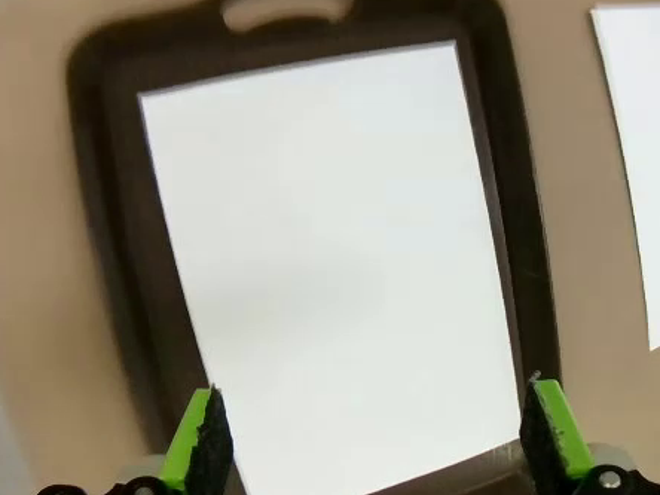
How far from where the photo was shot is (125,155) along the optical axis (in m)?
0.315

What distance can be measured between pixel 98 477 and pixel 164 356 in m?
0.110

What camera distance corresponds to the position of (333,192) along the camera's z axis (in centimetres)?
34.0

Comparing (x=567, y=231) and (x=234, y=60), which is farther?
(x=567, y=231)

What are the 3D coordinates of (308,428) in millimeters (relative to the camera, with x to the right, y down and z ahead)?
(-16, 123, 351)

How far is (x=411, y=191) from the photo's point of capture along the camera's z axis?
35.0 cm

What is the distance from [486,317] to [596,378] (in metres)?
0.129

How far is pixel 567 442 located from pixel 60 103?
331 millimetres

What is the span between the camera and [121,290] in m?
0.314

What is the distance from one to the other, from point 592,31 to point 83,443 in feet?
1.622

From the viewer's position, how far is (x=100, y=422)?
1.089 ft

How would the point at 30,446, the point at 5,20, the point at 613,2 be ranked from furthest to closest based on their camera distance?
the point at 613,2 → the point at 30,446 → the point at 5,20

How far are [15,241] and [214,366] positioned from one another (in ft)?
0.511

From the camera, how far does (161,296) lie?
0.327 metres

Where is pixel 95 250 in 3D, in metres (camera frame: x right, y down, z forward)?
(-0.139, 0.002, 0.299)

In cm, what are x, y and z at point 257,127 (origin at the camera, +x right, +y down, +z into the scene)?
(-4.5, -7.5, 32.7)

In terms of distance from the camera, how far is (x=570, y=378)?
1.298 feet

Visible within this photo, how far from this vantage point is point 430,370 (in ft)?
1.197

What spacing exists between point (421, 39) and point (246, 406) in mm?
272

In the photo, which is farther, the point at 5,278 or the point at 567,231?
the point at 567,231

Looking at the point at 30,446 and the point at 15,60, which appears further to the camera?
the point at 30,446

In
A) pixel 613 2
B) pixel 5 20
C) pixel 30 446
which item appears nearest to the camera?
pixel 5 20

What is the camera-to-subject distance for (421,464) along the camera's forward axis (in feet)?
1.215
